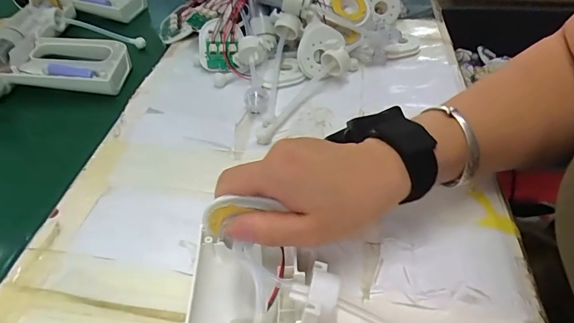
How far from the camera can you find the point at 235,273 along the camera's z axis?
257 mm

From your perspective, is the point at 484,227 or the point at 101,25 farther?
the point at 101,25

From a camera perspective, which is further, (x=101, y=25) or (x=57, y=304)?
(x=101, y=25)

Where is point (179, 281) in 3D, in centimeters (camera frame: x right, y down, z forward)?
(-7.0, 7.8, 25.7)

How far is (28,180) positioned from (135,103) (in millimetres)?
313

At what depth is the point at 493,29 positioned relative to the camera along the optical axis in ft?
2.90

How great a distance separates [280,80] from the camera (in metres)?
0.42

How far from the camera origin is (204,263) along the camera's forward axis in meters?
0.26

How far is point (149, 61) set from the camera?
52.9 centimetres

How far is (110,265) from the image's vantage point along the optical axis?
0.868 feet

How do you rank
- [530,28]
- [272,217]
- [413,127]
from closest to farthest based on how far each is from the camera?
[272,217] < [413,127] < [530,28]

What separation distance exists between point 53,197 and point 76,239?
1.276 feet

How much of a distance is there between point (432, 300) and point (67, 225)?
0.844ft

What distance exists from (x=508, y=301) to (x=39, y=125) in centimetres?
57.4

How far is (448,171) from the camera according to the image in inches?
11.04

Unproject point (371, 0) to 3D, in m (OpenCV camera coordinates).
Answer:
(0.100, -0.191, 0.470)

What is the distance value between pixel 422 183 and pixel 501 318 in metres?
0.09

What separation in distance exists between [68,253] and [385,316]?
213 mm

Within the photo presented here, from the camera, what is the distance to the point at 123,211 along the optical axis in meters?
0.30

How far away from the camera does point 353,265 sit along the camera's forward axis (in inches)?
10.44

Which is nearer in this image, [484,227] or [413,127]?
[413,127]

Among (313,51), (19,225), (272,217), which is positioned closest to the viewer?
(272,217)

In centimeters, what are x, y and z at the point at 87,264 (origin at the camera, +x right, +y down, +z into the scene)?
(-13.3, 6.9, 26.3)
